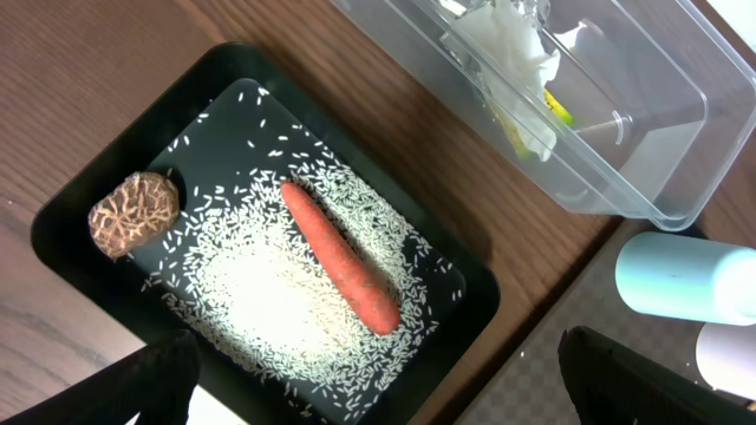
The approach depth from the fingertips to the black tray at (232,63) is about 0.217 meters.
To grasp the black tray at (232,63), the jaws have to slide left.
